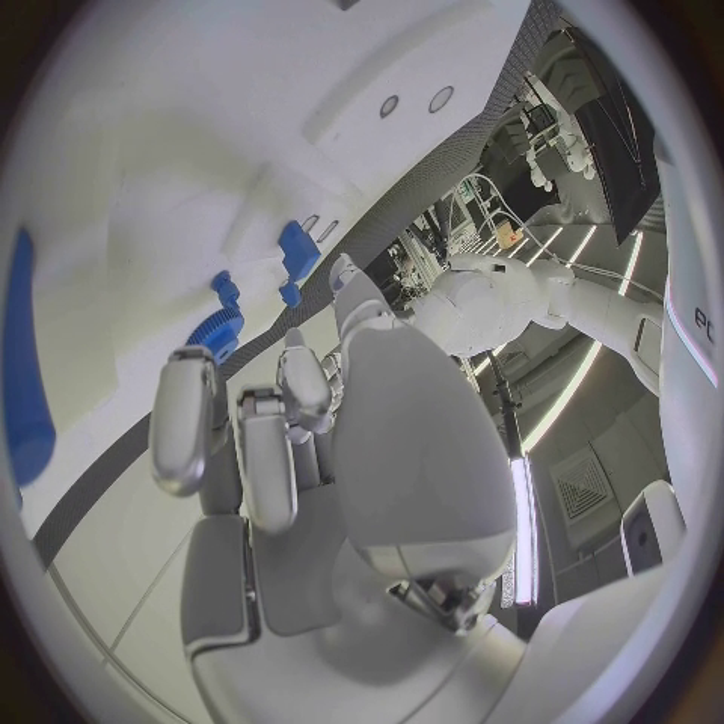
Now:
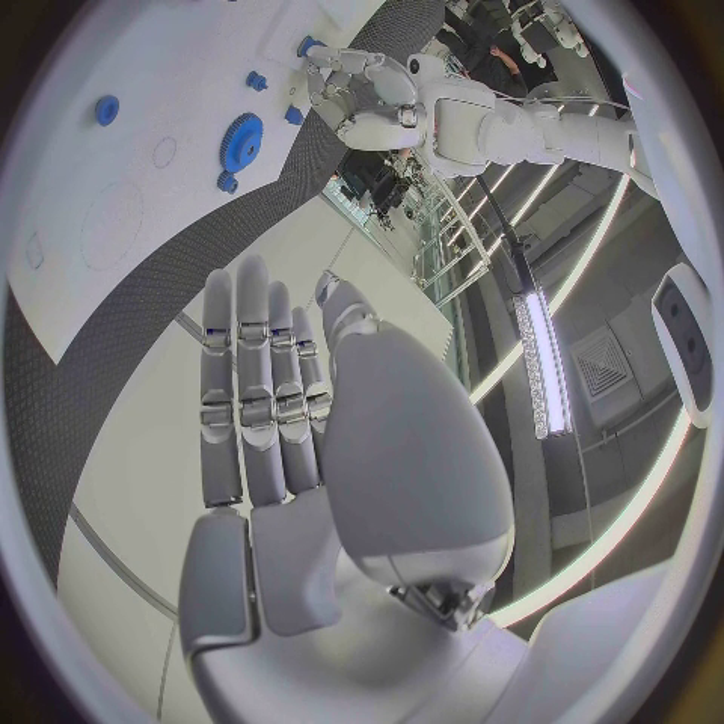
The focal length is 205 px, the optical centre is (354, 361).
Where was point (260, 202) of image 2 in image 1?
[238, 355]
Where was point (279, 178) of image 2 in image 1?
[263, 332]
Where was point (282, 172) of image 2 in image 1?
[268, 327]
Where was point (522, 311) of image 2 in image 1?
[505, 477]
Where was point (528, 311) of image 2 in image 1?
[511, 478]
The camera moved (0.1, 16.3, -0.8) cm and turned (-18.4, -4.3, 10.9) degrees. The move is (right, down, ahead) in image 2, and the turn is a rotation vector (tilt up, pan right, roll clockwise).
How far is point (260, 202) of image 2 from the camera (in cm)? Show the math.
Match in image 1: (238, 355)
Lens distortion: too large to triangulate
Estimated depth ≈ 31.1 cm
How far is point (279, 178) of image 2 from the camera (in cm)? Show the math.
Match in image 1: (263, 332)
Lens distortion: too large to triangulate
Estimated depth ≈ 30.8 cm
